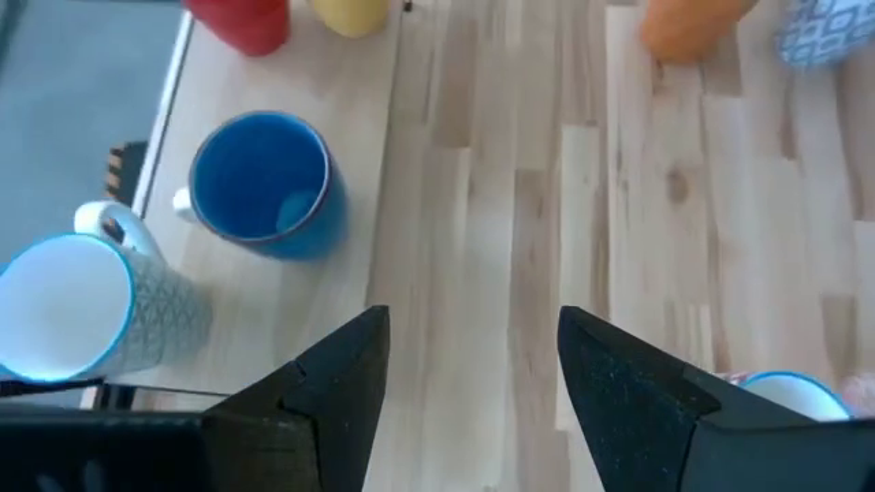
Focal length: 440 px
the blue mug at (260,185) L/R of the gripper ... left
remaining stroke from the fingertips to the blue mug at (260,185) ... 22.9 cm
